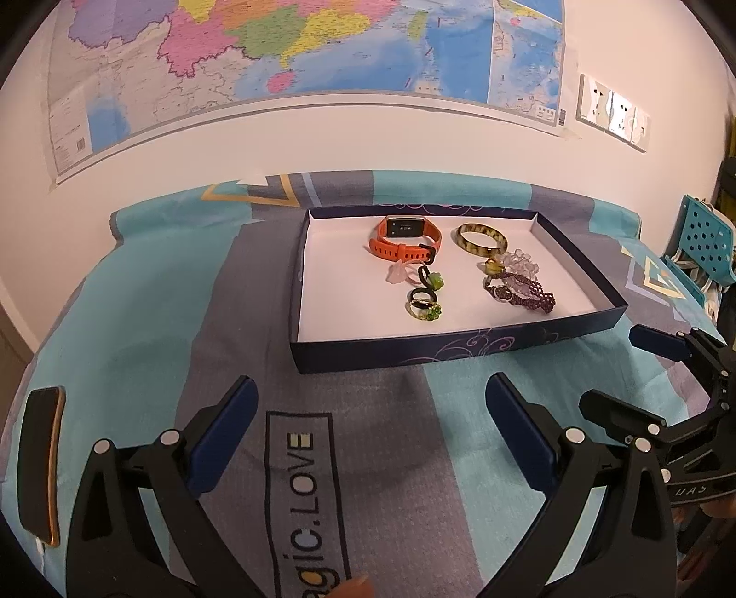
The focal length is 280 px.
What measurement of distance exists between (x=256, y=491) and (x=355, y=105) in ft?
1.306

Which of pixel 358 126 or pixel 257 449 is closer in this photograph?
pixel 257 449

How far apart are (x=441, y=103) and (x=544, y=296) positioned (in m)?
0.278

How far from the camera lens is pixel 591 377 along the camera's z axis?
168 mm

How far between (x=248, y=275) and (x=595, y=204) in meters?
0.588

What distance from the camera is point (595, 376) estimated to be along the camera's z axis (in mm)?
169

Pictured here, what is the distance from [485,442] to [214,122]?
45.0 cm

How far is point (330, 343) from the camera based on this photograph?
0.516ft

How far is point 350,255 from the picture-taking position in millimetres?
275

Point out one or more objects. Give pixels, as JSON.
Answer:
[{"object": "orange watch band", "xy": [405, 239]}, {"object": "map", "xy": [276, 46]}, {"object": "tortoiseshell bangle", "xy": [481, 237]}, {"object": "teal chair", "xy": [704, 244]}, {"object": "purple beaded bracelet", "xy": [525, 295]}, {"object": "dark phone", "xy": [39, 465]}]

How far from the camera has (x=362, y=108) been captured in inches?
12.04

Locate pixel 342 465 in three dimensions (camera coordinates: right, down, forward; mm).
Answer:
(-15, 91, 133)

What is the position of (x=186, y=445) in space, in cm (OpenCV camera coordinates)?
(-5.3, 4.3, 6.0)

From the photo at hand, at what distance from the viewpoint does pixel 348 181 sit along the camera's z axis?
1.150ft

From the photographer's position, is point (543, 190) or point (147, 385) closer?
point (147, 385)

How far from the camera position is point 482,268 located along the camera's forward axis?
26.6cm

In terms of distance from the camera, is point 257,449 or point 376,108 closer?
point 257,449

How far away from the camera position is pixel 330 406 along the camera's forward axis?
6.32 inches
